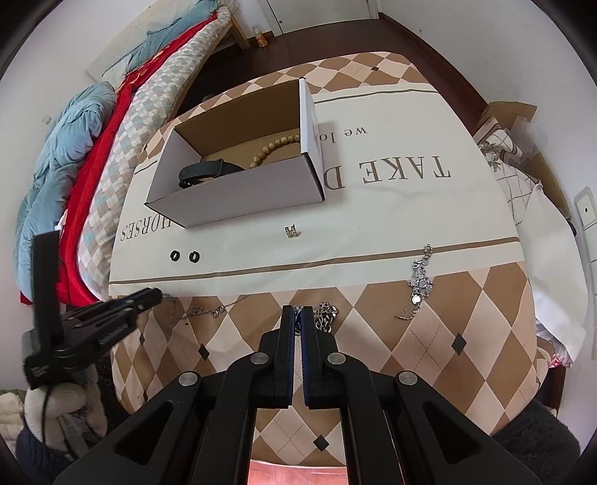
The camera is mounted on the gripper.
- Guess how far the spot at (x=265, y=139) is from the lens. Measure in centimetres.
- ~26.9cm
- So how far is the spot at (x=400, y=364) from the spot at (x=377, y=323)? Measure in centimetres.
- ~4.1cm
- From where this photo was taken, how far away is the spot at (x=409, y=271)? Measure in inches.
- ~7.0in
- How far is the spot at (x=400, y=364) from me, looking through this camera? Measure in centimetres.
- ~15.8cm
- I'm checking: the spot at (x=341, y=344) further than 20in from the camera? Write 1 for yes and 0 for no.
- 0
